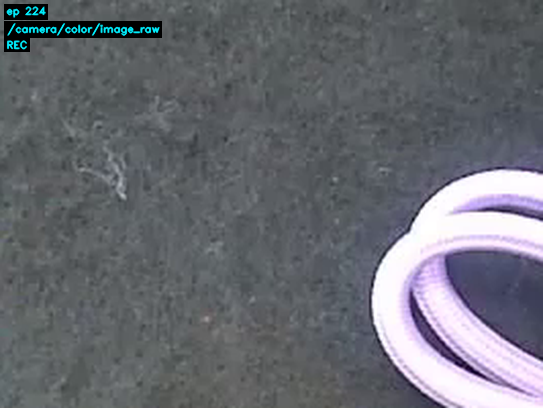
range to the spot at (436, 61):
16 cm
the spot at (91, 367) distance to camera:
14 cm
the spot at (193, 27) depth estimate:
15 cm
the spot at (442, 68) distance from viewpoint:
16 cm
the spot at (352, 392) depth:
15 cm
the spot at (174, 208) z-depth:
15 cm
